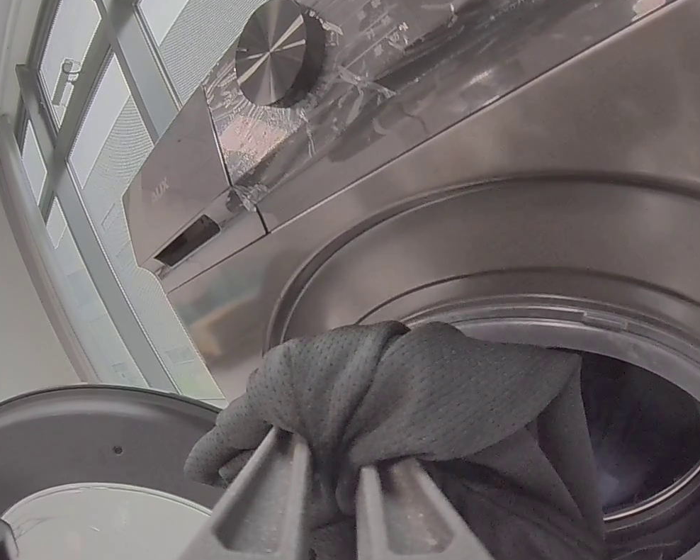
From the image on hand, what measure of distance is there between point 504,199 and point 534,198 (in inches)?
0.53

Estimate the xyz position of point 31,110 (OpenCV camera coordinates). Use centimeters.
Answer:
(-244.6, -120.2, 201.4)

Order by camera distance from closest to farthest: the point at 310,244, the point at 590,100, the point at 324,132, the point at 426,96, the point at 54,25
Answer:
1. the point at 590,100
2. the point at 426,96
3. the point at 324,132
4. the point at 310,244
5. the point at 54,25

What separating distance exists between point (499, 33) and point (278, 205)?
0.158m

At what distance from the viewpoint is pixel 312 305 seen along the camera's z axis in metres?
0.258

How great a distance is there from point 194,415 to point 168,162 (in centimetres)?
22.0

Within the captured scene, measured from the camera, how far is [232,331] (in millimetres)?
327

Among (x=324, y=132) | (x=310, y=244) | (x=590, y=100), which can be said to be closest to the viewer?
(x=590, y=100)

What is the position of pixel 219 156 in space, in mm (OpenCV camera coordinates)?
(-87, -81, 227)

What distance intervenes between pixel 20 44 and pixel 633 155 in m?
3.439

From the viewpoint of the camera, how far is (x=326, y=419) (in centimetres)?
8.3

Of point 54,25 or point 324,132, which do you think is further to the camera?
point 54,25

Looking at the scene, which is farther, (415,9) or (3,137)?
(3,137)

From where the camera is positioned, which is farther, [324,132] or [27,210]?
[27,210]

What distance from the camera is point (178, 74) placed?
1.264 meters

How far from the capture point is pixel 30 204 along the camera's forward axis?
253.5 centimetres

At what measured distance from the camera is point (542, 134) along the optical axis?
0.134 meters

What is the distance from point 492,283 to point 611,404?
41.6 centimetres

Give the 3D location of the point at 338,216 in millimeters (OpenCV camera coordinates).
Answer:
(-7, -36, 206)

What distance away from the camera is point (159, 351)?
237.5 cm

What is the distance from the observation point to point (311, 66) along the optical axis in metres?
0.160

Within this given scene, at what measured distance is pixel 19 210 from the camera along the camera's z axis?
249.4 cm

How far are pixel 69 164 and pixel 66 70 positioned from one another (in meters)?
0.854
